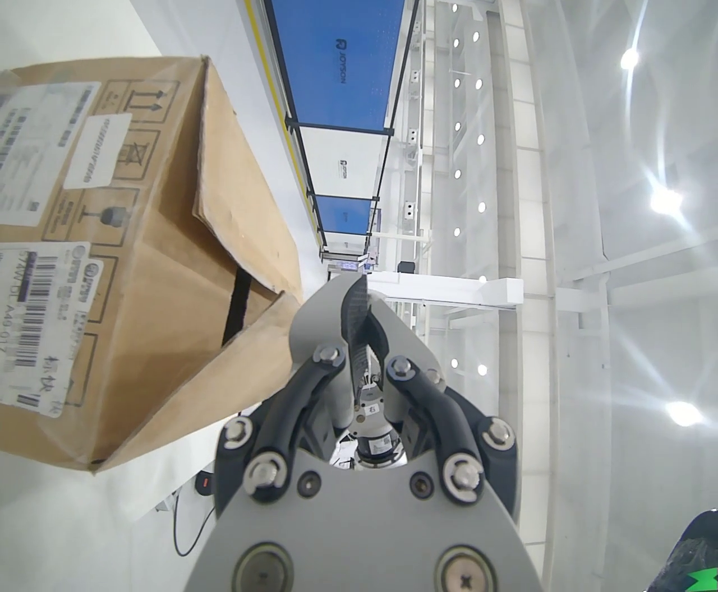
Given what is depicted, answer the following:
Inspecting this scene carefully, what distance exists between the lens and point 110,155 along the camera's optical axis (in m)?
0.145

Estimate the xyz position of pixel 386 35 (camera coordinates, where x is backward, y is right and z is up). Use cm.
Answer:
(-189.2, 13.7, 193.4)

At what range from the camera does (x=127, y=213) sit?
0.454 ft

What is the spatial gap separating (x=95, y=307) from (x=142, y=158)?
86mm

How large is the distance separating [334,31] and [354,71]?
348mm

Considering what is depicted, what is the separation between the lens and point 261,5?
1755 millimetres

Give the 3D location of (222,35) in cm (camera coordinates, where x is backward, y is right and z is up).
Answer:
(-145.1, -84.5, 151.8)

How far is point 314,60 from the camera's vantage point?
2.120 m

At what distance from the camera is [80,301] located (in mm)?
128

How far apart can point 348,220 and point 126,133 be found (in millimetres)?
5007

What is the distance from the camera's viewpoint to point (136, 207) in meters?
0.139

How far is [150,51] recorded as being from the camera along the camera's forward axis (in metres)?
0.293

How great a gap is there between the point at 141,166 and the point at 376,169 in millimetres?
3693

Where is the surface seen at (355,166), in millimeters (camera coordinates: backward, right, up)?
(-3433, -142, 1670)

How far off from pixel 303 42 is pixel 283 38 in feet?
0.493

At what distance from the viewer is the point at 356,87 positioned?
7.697ft

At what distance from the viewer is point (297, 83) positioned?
233.1 centimetres
